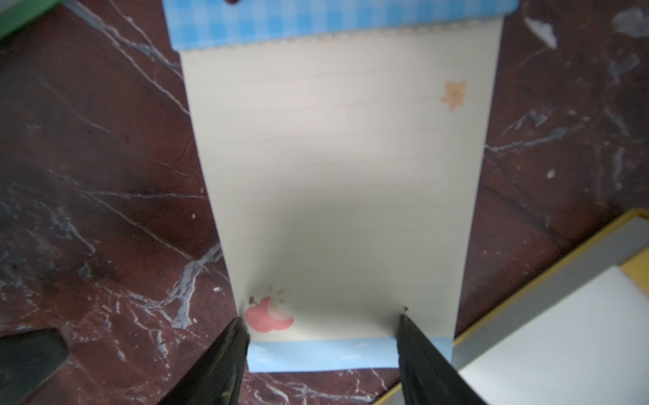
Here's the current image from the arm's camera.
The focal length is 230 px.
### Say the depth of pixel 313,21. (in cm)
6.1 cm

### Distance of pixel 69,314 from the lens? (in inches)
4.8 in

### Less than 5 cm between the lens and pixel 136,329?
no

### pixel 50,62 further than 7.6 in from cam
no

